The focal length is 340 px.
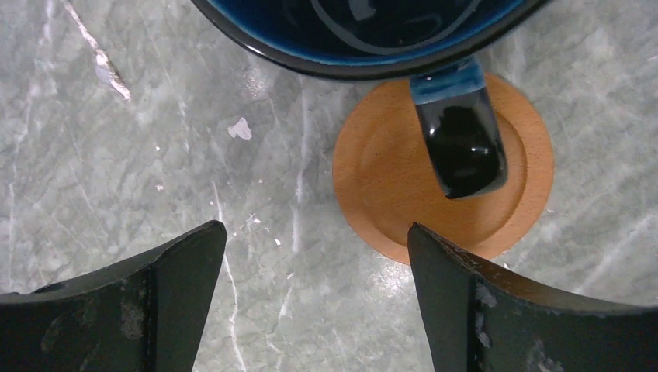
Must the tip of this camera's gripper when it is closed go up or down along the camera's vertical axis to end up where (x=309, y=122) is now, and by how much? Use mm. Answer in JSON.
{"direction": "up", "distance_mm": 48}

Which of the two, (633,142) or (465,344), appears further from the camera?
(633,142)

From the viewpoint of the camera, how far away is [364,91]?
0.480ft

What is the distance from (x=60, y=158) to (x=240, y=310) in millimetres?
143

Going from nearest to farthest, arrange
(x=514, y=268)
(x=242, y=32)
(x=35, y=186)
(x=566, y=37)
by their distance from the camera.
(x=242, y=32) → (x=566, y=37) → (x=514, y=268) → (x=35, y=186)

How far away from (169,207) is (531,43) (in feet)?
0.631

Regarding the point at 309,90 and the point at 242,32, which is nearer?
the point at 242,32

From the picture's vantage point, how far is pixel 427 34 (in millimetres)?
131

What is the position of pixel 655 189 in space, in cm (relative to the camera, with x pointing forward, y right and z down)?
(13.0, 12.8, 0.1)

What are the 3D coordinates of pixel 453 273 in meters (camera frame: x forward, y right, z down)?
(0.095, 0.036, 0.024)

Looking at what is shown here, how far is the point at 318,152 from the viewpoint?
6.29 inches

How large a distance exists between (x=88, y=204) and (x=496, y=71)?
0.236m

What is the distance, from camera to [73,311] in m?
0.062

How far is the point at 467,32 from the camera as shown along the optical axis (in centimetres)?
6.1

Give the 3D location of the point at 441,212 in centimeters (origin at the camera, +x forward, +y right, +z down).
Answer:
(14.8, 5.0, 1.1)

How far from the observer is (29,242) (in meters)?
0.231

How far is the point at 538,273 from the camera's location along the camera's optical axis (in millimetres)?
151

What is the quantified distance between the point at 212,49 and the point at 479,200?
0.457 feet

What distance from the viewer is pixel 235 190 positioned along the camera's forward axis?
17.7 centimetres

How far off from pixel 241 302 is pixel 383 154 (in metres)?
0.125

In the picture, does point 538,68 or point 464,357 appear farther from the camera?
point 538,68

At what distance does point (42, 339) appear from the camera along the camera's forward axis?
56mm

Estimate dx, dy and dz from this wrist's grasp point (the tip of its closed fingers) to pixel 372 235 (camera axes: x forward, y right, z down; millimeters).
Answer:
(9, 27, 5)

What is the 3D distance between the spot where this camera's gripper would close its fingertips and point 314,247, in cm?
3.0

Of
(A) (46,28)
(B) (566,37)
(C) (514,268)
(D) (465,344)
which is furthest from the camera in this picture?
(A) (46,28)

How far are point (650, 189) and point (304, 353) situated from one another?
0.186m

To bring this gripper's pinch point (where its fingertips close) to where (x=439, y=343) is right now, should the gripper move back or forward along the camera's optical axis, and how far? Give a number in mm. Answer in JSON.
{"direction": "back", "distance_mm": 43}
